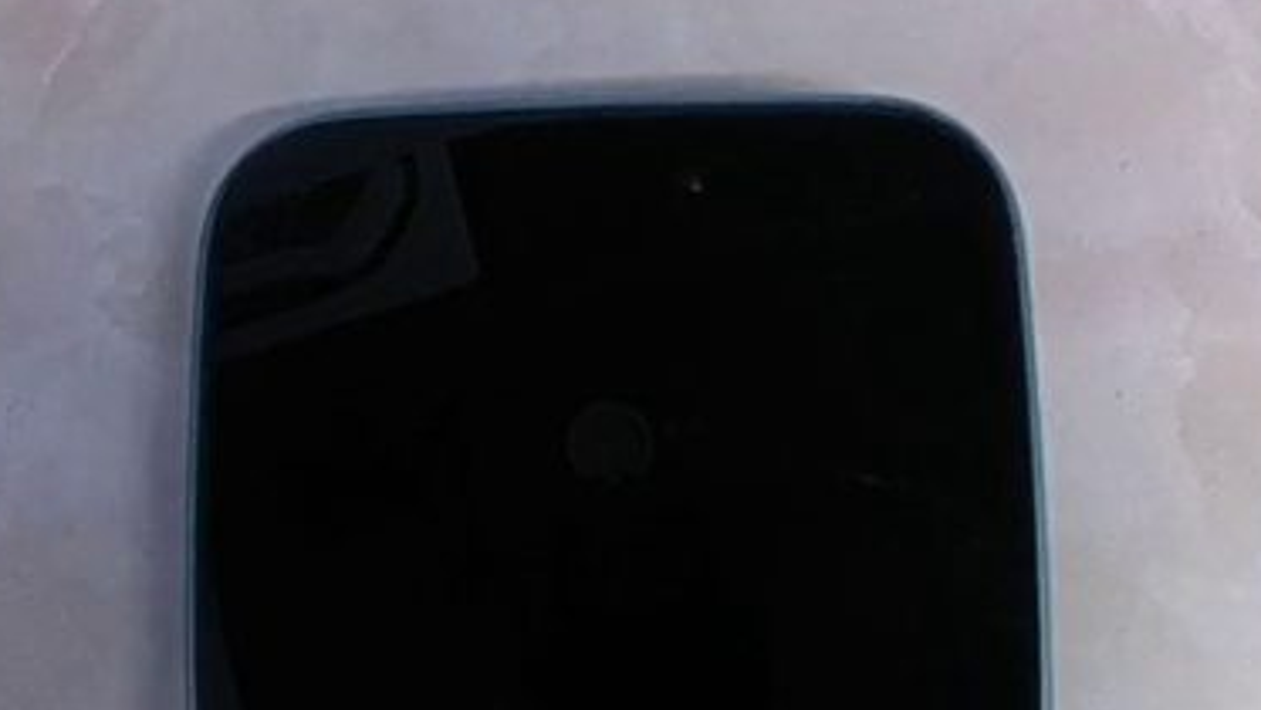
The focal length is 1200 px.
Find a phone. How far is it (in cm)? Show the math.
Pixel: (620, 596)
Opposite edges: (197, 676), (1042, 676)
Span in pixels = 1042 - 197 = 845 px
Physical span ≈ 7.0 cm
Distance = focal length × physical span / span in pixels = 1200 × 7.0 / 845 = 9.9 cm
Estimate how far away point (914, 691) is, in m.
0.09
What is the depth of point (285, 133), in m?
0.10
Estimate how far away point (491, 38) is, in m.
0.11
